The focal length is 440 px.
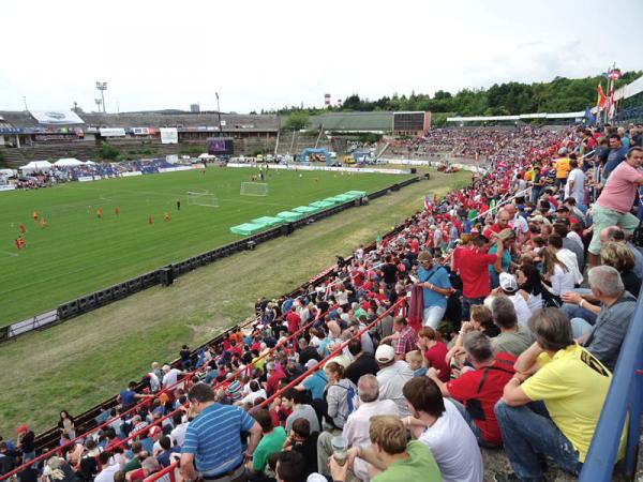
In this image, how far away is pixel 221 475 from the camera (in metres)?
4.66

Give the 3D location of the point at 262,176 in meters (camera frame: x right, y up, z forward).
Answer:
(-7.86, 8.57, 58.03)

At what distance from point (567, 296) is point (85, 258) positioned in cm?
2672

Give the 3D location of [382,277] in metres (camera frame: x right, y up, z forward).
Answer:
(2.01, -1.23, 14.58)

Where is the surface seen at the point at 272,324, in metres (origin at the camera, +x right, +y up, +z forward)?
(-1.63, -2.78, 14.72)

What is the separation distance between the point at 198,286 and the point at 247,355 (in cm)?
1129

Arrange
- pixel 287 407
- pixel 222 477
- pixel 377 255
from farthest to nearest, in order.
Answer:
pixel 377 255 → pixel 287 407 → pixel 222 477

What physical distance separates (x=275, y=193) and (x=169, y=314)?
99.5 feet

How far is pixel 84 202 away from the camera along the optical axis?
44.1m

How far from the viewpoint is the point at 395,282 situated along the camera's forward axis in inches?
512

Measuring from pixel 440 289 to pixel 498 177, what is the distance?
99.2 ft

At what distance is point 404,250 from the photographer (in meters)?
18.0

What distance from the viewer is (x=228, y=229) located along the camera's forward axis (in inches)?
1281

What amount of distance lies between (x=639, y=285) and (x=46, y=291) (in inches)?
925

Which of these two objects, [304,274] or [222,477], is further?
[304,274]

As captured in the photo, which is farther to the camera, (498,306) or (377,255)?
(377,255)

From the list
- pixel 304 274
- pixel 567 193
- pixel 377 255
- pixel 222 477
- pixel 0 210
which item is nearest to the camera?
pixel 222 477

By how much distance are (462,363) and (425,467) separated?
2576mm

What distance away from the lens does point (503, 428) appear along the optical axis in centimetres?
398

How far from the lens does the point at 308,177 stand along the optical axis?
201ft

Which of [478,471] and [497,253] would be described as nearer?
[478,471]

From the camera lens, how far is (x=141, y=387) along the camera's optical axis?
12680 mm

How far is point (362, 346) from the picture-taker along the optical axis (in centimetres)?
741
